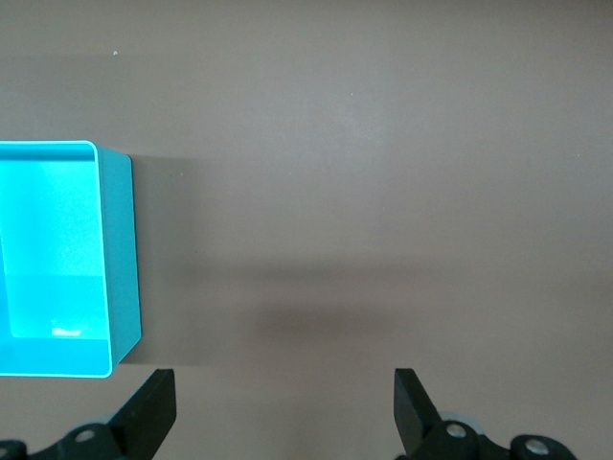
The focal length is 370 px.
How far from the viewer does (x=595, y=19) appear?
50.9 centimetres

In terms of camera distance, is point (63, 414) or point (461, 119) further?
point (63, 414)

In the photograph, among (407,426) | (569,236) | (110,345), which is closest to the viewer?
(407,426)

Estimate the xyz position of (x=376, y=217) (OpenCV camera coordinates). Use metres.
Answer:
(0.102, -0.026, 0.561)

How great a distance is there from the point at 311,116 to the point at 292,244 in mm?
193

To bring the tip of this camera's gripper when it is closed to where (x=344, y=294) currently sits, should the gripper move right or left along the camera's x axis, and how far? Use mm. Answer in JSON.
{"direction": "right", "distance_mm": 65}

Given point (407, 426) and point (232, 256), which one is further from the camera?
point (232, 256)

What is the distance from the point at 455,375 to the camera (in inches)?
23.32

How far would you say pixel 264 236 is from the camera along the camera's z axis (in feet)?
1.879

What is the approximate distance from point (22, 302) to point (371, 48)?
0.679 meters

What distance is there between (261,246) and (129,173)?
228 mm

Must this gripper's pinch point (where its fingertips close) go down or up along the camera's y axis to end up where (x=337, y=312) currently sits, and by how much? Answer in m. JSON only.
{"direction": "down", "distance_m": 0.062}

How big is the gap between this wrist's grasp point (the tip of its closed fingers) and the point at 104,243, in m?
0.420

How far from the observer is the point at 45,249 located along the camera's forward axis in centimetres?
59.1

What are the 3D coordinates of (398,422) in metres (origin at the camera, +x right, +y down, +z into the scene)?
(0.035, 0.073, 0.144)

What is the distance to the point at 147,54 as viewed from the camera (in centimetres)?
54.0

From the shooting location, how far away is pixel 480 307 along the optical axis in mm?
574

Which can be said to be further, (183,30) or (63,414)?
(63,414)

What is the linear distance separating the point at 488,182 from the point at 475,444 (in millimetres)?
516

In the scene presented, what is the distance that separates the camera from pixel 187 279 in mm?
589

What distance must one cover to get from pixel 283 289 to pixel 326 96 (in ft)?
0.980

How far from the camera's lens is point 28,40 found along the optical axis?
545mm

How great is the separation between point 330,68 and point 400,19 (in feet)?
0.386

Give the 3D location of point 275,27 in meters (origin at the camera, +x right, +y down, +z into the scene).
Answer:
(-0.049, -0.296, 0.527)

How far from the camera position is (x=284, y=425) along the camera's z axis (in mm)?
619

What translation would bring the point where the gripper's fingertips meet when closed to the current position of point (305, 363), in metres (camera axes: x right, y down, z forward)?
(0.003, 0.147, 0.436)

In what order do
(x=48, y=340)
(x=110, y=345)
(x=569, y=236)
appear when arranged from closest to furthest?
(x=110, y=345), (x=569, y=236), (x=48, y=340)
